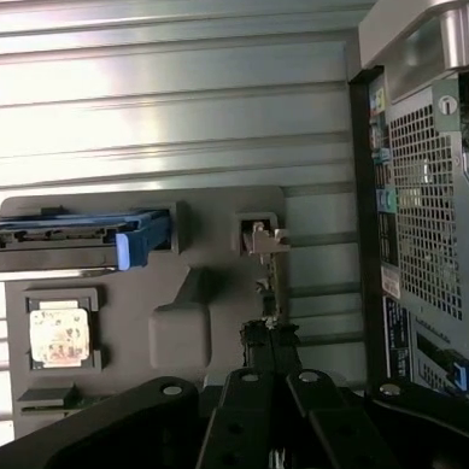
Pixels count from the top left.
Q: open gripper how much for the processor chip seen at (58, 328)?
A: 4 centimetres
